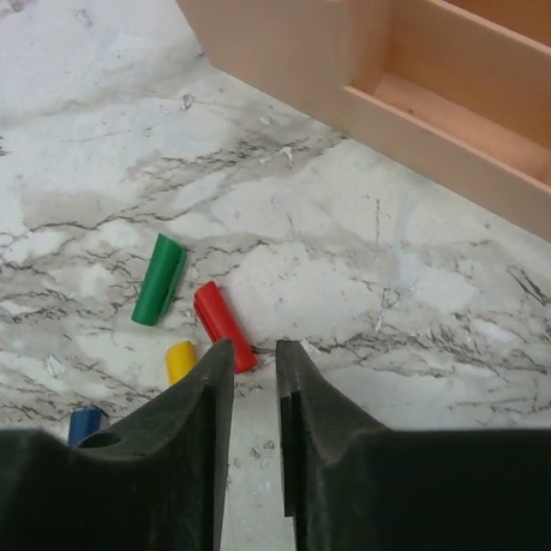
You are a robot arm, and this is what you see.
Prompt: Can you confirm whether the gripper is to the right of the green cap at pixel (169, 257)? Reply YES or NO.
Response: YES

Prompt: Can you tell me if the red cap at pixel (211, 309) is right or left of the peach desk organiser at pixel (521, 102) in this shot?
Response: left

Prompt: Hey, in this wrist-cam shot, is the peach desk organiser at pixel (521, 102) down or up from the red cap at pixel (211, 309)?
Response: up

